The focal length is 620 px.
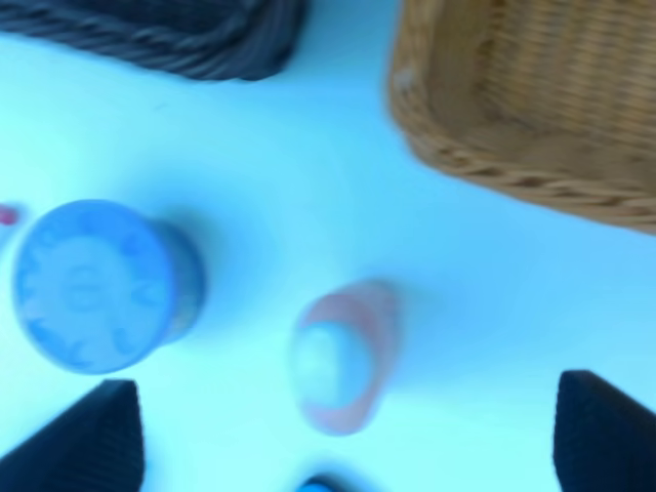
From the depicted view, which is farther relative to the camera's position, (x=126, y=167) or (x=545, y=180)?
(x=126, y=167)

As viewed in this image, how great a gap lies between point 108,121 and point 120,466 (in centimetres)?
25.5

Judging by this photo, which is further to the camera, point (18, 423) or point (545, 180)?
point (18, 423)

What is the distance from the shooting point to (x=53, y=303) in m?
0.279

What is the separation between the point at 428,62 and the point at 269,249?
0.126 m

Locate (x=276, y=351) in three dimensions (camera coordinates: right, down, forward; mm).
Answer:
(-26, 51, 315)

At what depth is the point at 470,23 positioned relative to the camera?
27.1 cm

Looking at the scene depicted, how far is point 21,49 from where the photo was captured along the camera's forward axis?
0.333m

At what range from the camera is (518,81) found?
0.951 feet

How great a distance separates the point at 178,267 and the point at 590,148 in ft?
0.637

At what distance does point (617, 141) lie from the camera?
0.282 meters

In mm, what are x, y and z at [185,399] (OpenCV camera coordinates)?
(-74, 77, 322)

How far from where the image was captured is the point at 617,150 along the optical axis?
11.06 inches

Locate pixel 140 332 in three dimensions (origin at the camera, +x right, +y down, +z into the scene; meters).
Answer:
(-0.082, 0.036, 0.272)

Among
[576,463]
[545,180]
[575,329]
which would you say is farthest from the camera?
[575,329]

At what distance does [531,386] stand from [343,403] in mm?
117

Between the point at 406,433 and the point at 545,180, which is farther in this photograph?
the point at 406,433

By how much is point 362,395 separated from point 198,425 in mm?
125

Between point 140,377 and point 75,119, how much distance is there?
14.0cm

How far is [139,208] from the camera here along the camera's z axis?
325mm

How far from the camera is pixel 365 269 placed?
0.310 metres

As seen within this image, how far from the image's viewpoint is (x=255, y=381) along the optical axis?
31.6 cm

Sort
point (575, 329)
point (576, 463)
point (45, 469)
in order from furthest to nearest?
point (575, 329), point (576, 463), point (45, 469)
